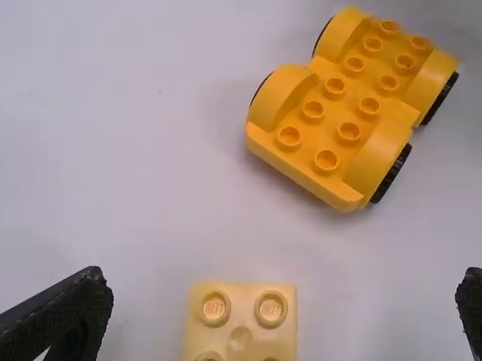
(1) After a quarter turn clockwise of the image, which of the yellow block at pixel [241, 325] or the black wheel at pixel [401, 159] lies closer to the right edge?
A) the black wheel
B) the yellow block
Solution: A
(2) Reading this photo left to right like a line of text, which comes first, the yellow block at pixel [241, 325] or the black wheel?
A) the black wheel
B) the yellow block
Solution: B
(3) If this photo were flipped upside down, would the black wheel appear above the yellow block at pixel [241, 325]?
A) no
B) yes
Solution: A
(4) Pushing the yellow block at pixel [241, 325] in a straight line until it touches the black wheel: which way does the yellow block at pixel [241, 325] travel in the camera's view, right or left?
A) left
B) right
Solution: B
